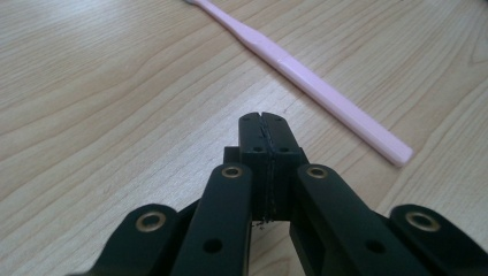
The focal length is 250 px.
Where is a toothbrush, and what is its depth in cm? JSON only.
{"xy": [366, 128], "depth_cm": 13.7}
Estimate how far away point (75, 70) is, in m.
0.137
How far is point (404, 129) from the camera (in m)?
0.144
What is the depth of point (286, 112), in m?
0.140
